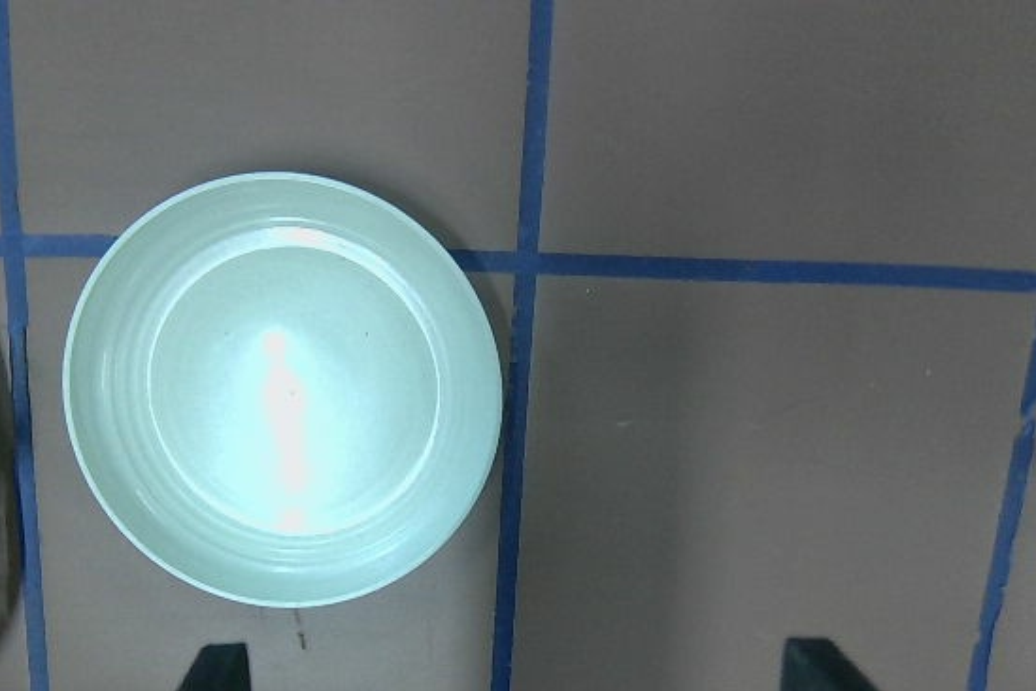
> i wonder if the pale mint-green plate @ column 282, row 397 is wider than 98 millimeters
yes
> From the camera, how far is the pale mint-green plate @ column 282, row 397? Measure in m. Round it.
0.42 meters
